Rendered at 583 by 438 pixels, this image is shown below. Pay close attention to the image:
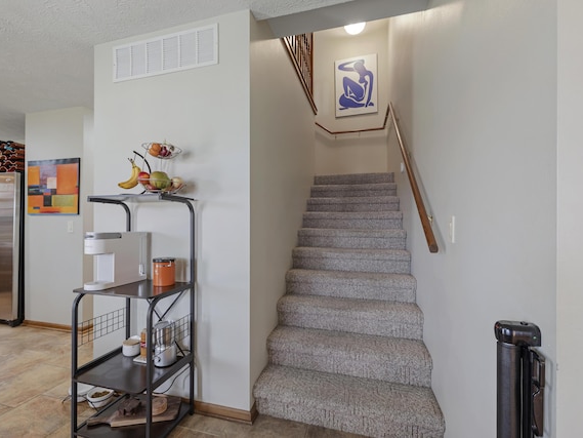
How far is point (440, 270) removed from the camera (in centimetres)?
152

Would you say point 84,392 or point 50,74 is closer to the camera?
point 84,392

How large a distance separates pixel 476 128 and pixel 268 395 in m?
1.73

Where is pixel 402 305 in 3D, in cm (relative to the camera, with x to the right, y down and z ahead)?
(83, 65, 213)

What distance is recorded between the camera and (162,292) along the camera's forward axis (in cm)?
148

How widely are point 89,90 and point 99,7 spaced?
1.41 meters

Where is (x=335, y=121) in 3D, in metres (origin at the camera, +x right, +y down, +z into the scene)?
(0.75, -1.66, 4.81)

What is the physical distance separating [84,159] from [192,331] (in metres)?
2.49

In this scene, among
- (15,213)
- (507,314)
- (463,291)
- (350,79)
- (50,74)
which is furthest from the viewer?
(350,79)

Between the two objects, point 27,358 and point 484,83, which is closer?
point 484,83

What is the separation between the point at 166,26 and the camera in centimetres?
178

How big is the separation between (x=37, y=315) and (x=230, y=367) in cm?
299

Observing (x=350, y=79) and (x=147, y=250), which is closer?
(x=147, y=250)

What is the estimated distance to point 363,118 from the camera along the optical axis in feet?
15.3

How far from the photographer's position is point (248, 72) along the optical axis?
1675 millimetres

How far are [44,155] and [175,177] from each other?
8.66 feet

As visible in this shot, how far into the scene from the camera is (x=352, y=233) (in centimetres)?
275

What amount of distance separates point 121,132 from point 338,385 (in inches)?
85.9

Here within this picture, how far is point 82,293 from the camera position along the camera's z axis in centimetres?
148

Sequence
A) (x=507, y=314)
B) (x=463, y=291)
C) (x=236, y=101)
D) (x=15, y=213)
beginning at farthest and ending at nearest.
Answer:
(x=15, y=213) → (x=236, y=101) → (x=463, y=291) → (x=507, y=314)

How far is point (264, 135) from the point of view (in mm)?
1921

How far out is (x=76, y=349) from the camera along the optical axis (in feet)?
4.78

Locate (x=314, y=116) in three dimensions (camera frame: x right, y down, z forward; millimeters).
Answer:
(297, -1369, 3759)
